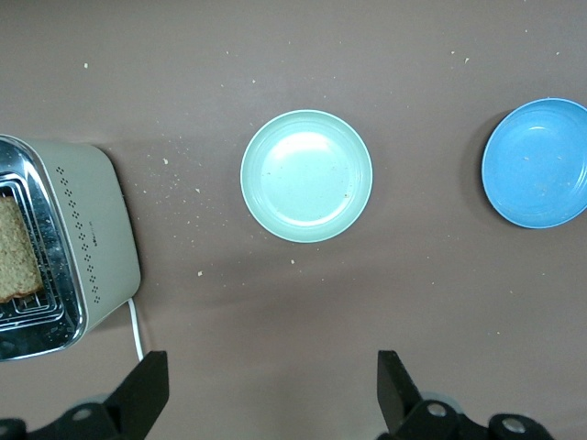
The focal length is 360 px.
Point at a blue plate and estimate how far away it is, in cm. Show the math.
Location: (537, 163)
Opposite edges: (533, 101), (533, 228)
Size in the image = 228 - 101 = 127 px
Real size ≈ 19.4 cm
Distance = focal length * real size / size in the image = 360 * 19.4 / 127 = 55.0 cm
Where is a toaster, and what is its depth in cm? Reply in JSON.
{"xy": [96, 229], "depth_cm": 44.8}
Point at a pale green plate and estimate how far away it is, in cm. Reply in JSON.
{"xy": [306, 176], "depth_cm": 55.1}
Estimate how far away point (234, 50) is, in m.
0.524
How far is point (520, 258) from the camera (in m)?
0.584
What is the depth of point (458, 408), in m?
0.626
